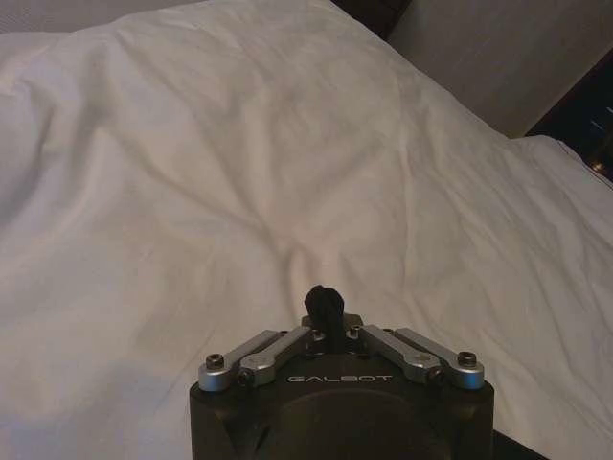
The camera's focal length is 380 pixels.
The point at (x=298, y=17) appears at a camera distance of 34.2 inches.
From the camera's viewpoint, the farther of the point at (x=575, y=101) and the point at (x=275, y=241) is the point at (x=575, y=101).
The camera depth at the point at (x=229, y=171) is 12.4 inches.
